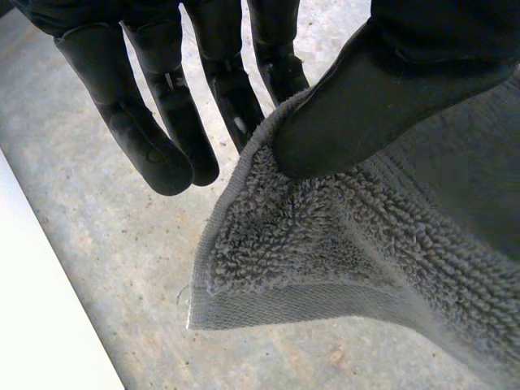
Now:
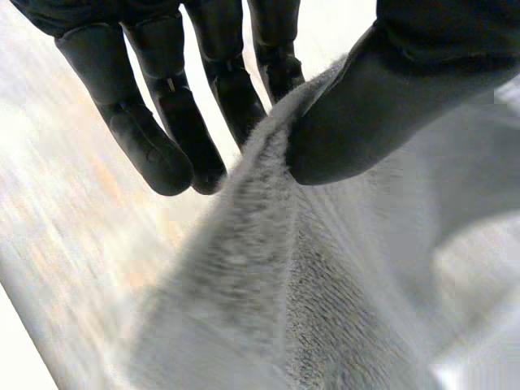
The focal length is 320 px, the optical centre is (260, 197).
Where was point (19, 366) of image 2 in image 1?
out of view
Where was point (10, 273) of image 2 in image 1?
out of view
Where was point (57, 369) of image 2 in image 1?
out of view
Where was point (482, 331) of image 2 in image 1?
out of view
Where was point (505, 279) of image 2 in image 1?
out of view
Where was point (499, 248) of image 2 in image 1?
out of view
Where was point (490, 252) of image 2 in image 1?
out of view
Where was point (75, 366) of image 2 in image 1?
out of view
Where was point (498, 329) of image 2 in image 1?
out of view
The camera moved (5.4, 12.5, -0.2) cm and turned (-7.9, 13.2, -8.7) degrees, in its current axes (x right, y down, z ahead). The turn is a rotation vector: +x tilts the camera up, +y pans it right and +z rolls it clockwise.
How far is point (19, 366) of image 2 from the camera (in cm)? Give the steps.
Match in image 1: out of view, so can't triangulate
Depth by eye ≈ 48.7 cm
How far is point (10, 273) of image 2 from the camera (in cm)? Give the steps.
Match in image 1: out of view, so can't triangulate
Depth by eye ≈ 50.9 cm
